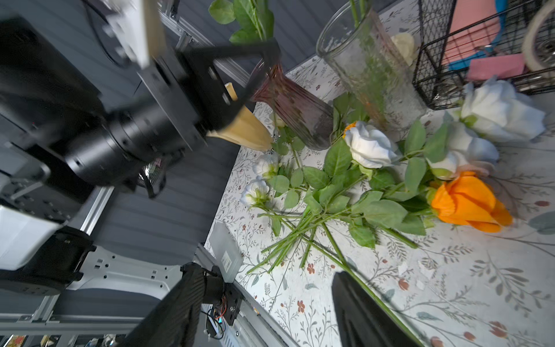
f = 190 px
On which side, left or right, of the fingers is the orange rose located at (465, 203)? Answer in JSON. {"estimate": "right"}
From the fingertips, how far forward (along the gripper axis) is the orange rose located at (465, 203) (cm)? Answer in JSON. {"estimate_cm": 10.6}
